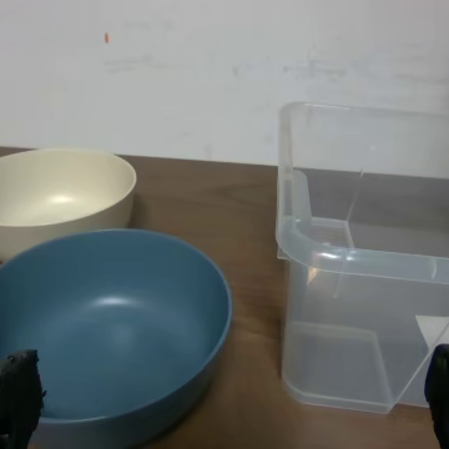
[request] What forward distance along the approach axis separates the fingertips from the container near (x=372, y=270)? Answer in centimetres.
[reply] 9.6
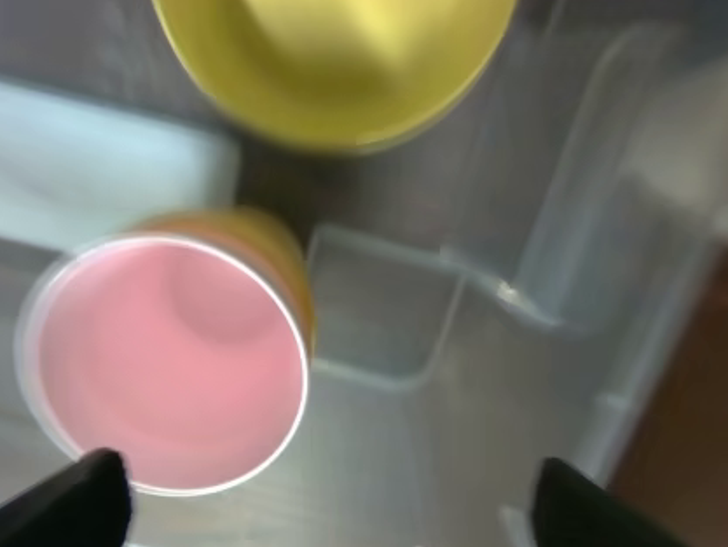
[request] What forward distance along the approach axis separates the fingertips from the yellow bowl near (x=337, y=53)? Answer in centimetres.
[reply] 15.2
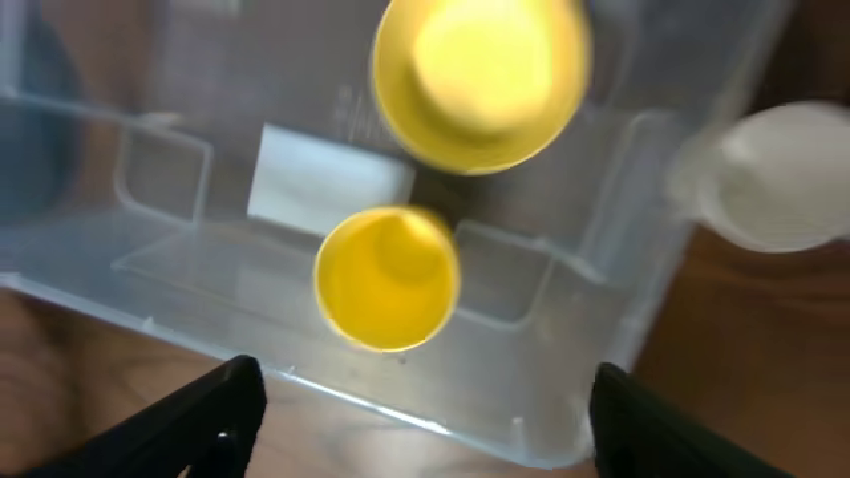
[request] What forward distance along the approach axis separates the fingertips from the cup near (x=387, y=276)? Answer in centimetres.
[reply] 18.1
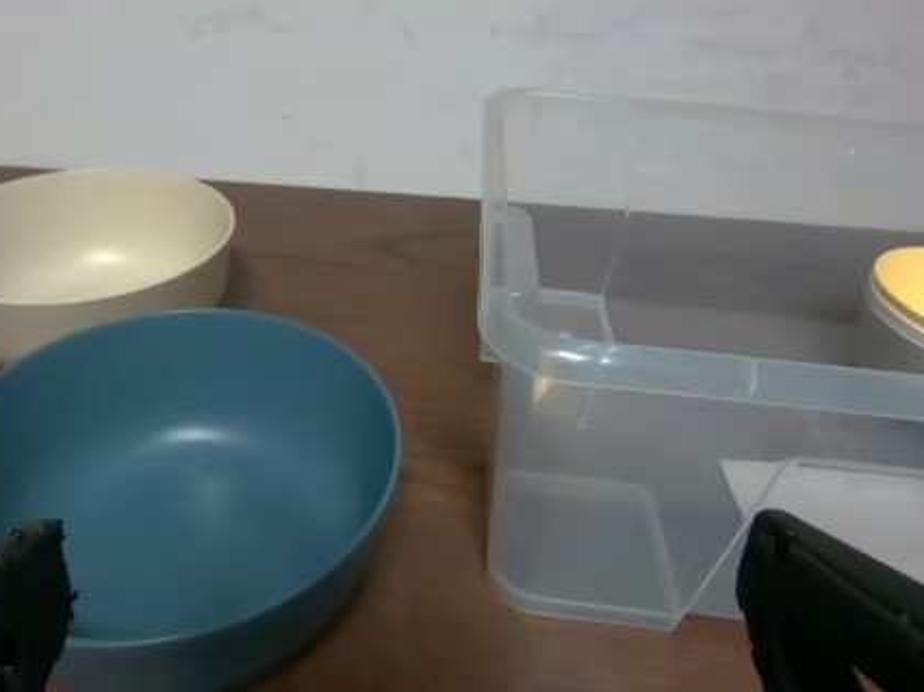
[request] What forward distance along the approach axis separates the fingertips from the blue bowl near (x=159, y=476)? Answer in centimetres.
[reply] 18.3
